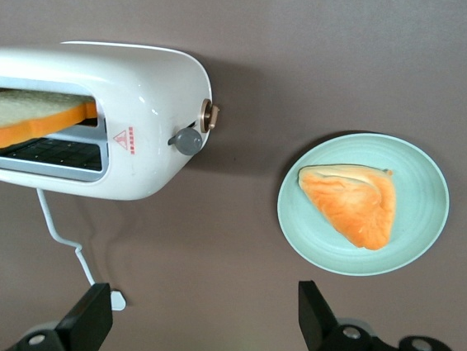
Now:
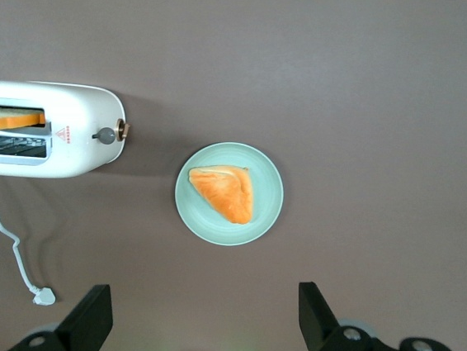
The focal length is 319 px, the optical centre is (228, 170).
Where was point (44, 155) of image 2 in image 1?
[99, 166]
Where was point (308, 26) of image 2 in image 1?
out of view
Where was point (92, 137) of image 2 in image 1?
[168, 143]
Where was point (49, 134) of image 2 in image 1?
[105, 137]
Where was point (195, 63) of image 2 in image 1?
[323, 2]
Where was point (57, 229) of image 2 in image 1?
[125, 229]
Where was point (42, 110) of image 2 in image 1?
[92, 98]
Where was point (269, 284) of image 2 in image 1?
[395, 320]
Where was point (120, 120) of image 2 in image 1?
[206, 101]
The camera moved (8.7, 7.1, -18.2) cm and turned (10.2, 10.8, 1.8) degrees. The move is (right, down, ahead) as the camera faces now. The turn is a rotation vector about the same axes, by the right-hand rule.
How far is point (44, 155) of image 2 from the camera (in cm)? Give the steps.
Match in image 1: (99, 166)
Lens distortion: small
Corrected for the turn = (99, 166) rotated by (-10.2, -10.8, -1.8) degrees = (20, 232)
Shift in y = 232 − 155 = 77 px
Pixels from centre = 232 − 170 = 62 px
Depth = (focal length × move down − pixels from centre × move ahead) ÷ shift = (319 × 7.1 − 62 × (-18.2)) ÷ 77 = (2264.9 − (-1128.4)) ÷ 77 = 3393.3 ÷ 77 = 44.1 cm
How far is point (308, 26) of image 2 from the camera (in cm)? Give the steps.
Match in image 1: out of view, so can't triangulate
Estimated depth ≈ 54.4 cm
